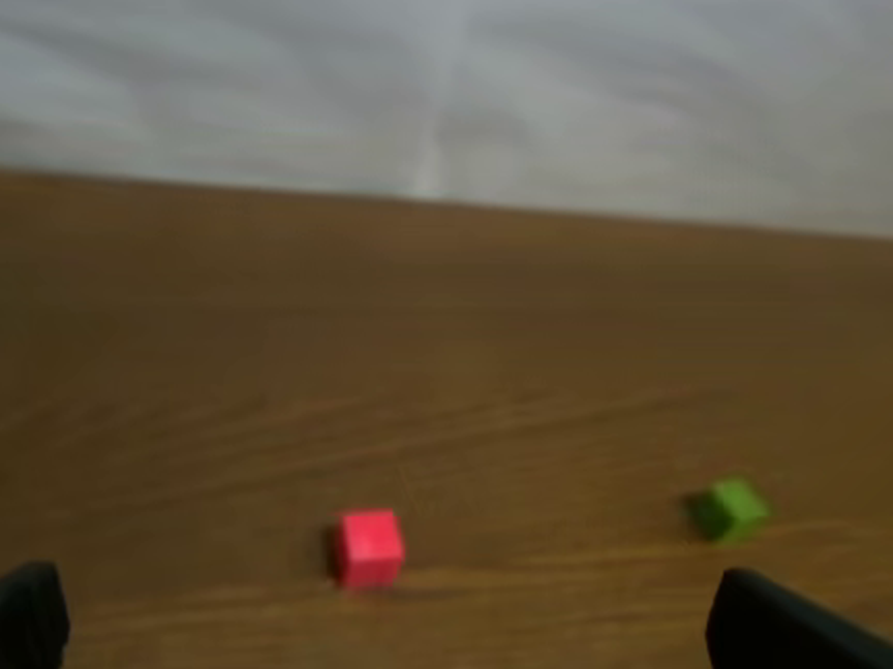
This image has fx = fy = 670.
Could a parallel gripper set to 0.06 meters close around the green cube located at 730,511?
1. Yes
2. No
1. Yes
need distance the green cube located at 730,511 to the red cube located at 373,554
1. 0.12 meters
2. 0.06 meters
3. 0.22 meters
3. 0.22 meters
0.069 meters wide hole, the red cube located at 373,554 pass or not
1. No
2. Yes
2. Yes
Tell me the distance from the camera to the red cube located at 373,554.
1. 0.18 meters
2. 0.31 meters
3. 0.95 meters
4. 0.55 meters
2. 0.31 meters
